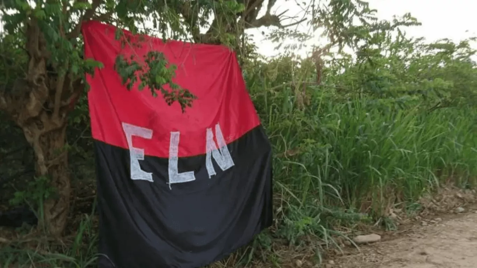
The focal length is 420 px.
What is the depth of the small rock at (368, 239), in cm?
338.3
